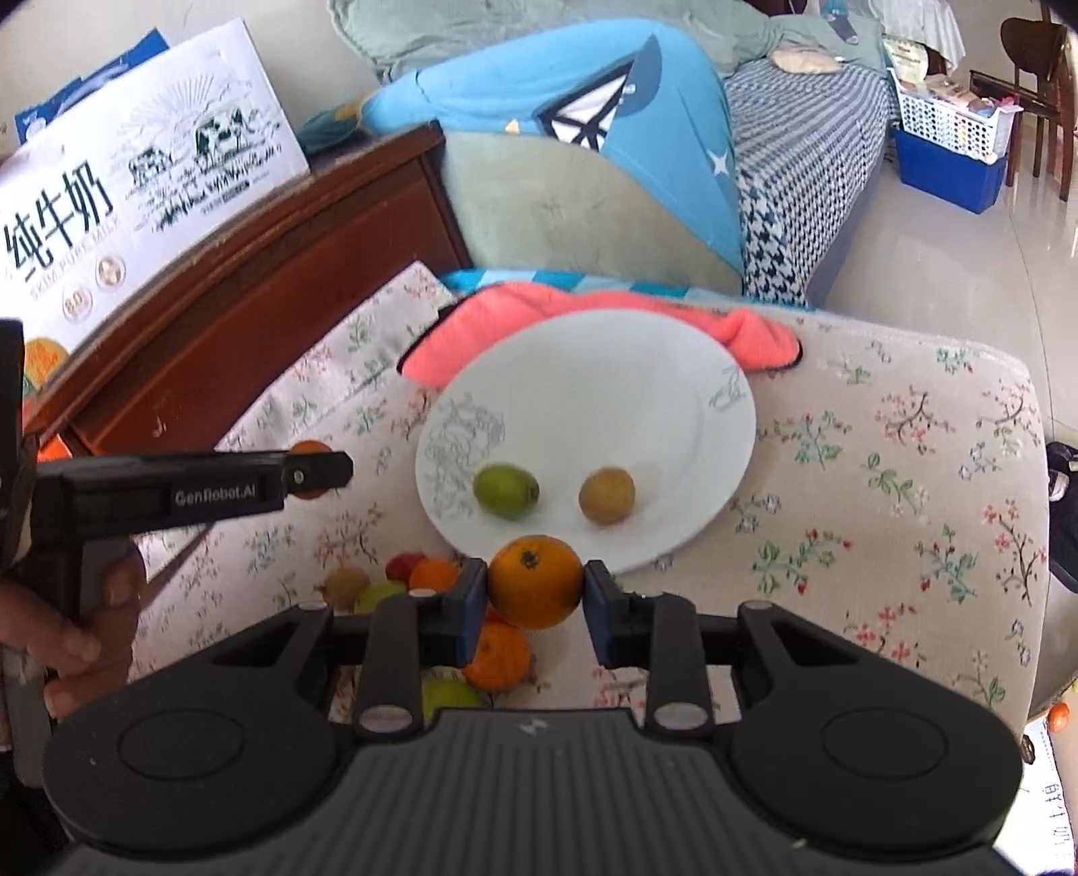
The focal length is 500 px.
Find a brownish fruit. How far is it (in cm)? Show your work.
Position in the image: (607, 494)
Edge pixels: (578, 503), (635, 489)
Span in pixels = √((635 - 578)² + (503 - 489)²) = 59 px
Actual span ≈ 2.9 cm
Distance from the camera = focal length × actual span / span in pixels = 500 × 2.9 / 59 = 24.6 cm
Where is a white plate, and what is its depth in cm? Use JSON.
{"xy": [674, 432], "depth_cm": 27.8}
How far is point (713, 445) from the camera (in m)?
0.256
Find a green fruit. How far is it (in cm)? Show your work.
Position in the image: (506, 491)
Edge pixels: (473, 477), (535, 504)
Span in pixels = √((535 - 473)² + (504 - 477)²) = 68 px
Actual span ≈ 3.7 cm
Distance from the camera = focal length × actual span / span in pixels = 500 × 3.7 / 68 = 27.2 cm
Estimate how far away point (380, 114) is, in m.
0.474
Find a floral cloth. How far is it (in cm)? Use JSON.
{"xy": [875, 472], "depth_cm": 23.0}
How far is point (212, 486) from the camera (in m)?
0.136
